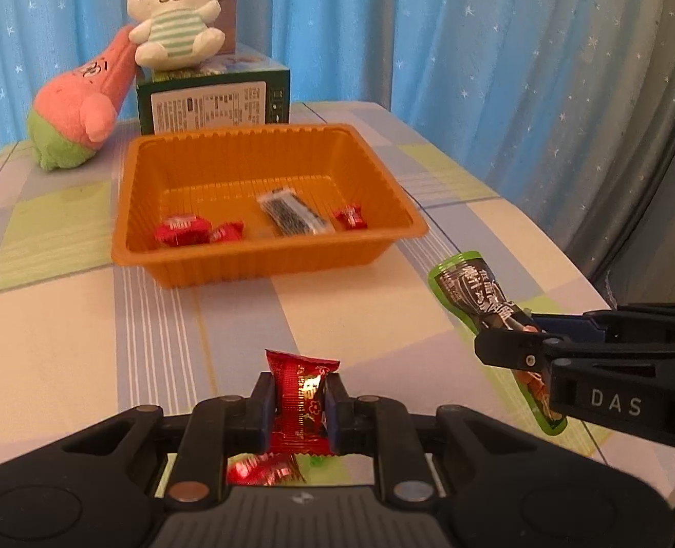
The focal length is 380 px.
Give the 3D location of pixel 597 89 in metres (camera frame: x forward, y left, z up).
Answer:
(0.812, -0.749, 0.524)

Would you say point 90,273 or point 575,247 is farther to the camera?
point 575,247

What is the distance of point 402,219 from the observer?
362 mm

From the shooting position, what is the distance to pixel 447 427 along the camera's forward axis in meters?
0.088

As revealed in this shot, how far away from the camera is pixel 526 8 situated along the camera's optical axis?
2.242 ft

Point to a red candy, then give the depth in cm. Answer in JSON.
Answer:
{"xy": [303, 400], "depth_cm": 14.4}

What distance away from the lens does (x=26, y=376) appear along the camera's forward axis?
0.750 feet

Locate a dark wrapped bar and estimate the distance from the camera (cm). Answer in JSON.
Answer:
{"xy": [293, 213], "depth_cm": 38.9}

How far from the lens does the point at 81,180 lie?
43.2 cm

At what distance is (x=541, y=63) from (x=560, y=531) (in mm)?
1083

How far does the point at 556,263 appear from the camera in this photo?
44.5 centimetres

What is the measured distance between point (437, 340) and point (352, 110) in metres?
0.551

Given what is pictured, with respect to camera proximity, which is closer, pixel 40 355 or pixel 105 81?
pixel 40 355

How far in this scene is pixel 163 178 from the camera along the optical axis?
40.9 centimetres

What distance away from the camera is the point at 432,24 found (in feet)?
2.398

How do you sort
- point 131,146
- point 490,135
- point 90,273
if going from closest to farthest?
point 90,273, point 131,146, point 490,135

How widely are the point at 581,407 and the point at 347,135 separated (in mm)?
410

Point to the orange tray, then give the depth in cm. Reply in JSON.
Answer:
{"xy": [147, 180], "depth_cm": 37.6}

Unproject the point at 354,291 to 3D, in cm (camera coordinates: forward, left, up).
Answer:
(35.7, -1.6, -1.7)

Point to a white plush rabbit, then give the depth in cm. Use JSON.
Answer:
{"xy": [175, 19], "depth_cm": 37.3}

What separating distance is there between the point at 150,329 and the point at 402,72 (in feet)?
2.566

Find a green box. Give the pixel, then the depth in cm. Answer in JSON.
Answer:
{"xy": [214, 100], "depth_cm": 44.0}
